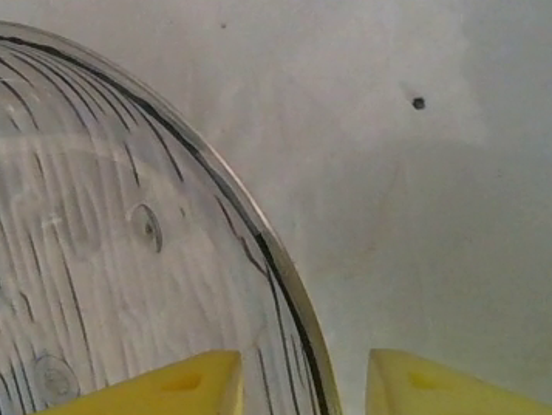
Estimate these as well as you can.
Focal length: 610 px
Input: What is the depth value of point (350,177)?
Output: I'd estimate 95 millimeters.
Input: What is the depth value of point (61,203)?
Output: I'd estimate 120 millimeters.
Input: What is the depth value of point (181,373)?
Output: I'd estimate 84 millimeters.
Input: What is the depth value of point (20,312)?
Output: I'd estimate 135 millimeters.
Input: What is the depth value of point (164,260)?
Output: I'd estimate 115 millimeters.
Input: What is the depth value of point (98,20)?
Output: I'd estimate 106 millimeters.
